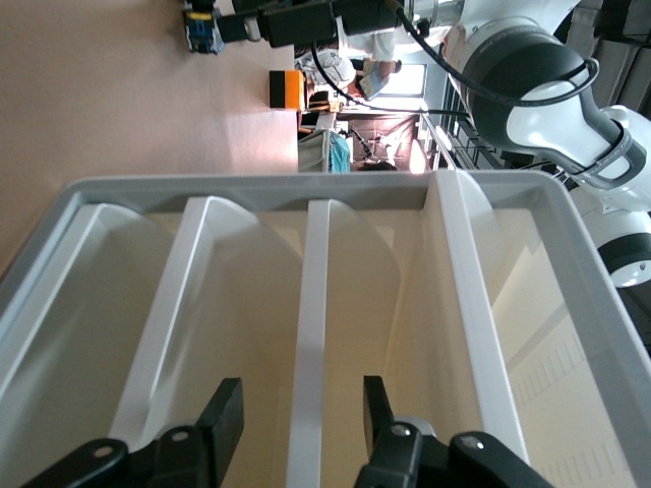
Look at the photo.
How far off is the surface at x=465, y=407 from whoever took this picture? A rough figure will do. 144 mm
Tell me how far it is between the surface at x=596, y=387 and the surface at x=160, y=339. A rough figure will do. 190 mm
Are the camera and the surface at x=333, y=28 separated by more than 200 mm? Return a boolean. true
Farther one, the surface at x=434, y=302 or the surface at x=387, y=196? the surface at x=387, y=196
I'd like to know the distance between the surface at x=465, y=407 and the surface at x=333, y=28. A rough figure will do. 381 mm
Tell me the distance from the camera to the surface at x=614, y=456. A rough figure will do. 160 mm
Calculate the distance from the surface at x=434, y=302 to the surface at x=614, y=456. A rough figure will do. 94 mm
